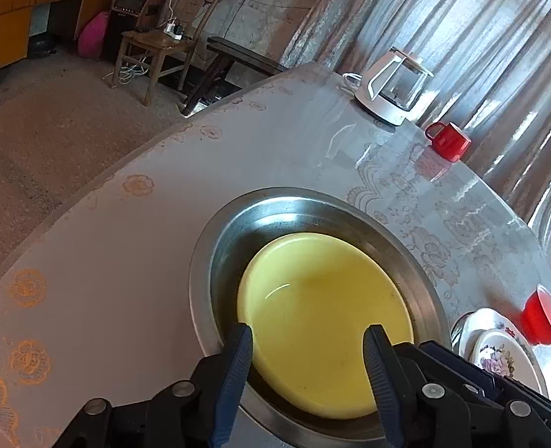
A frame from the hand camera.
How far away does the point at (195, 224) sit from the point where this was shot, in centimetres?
22 cm
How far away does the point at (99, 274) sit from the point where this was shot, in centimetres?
16 cm
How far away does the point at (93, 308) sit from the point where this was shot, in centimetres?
15 cm
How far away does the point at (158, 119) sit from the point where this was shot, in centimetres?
165 cm
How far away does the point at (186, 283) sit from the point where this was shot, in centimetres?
19 cm
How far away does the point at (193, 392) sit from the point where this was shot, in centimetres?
7 cm
